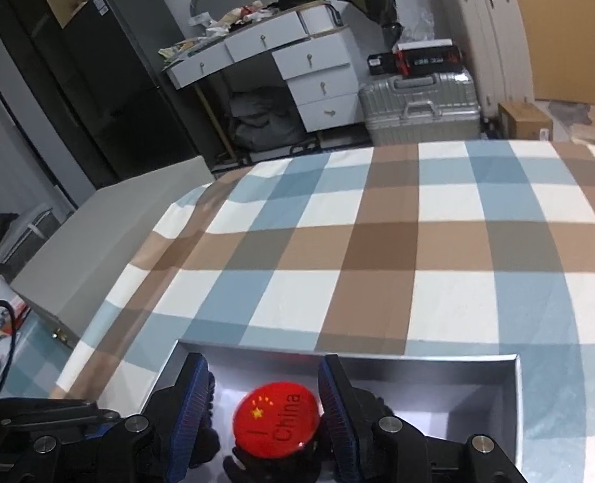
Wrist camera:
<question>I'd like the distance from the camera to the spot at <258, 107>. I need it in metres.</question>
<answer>About 1.717 metres</answer>
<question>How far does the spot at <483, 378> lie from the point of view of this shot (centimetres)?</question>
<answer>About 11.5 centimetres</answer>
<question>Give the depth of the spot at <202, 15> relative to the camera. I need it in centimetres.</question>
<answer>About 132.9 centimetres</answer>
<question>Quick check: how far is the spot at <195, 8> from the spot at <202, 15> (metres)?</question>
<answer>About 0.353 metres</answer>
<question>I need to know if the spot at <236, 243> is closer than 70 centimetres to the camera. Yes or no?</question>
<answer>Yes</answer>
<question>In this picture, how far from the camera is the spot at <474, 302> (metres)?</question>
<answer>About 0.197 metres</answer>
